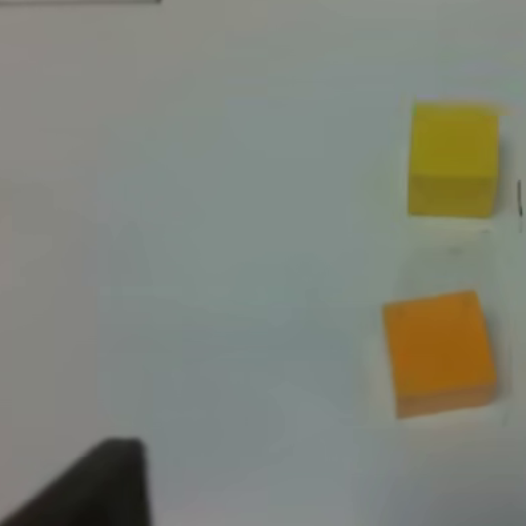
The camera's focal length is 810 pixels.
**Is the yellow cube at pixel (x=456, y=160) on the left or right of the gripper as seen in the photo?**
right

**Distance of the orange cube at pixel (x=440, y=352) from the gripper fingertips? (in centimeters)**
20.7 centimeters

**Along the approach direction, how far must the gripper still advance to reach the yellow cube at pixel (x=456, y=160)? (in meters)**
0.254 meters

